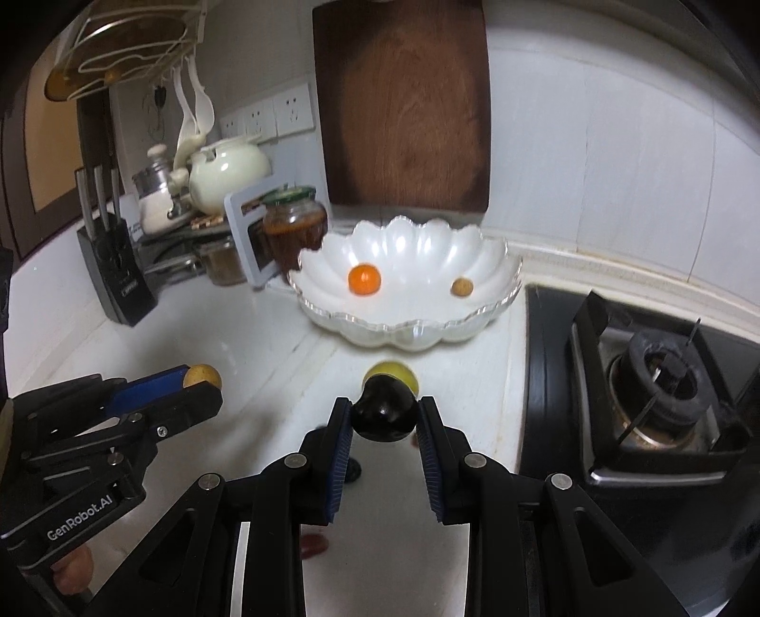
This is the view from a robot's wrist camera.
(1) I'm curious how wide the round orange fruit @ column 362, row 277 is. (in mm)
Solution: 43mm
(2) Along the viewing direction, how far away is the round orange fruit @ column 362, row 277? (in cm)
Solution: 37.8cm
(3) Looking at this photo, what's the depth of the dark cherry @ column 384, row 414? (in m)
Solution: 0.110m
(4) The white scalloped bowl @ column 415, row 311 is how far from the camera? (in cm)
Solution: 35.8cm
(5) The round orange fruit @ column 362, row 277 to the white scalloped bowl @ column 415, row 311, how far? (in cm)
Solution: 8.3cm
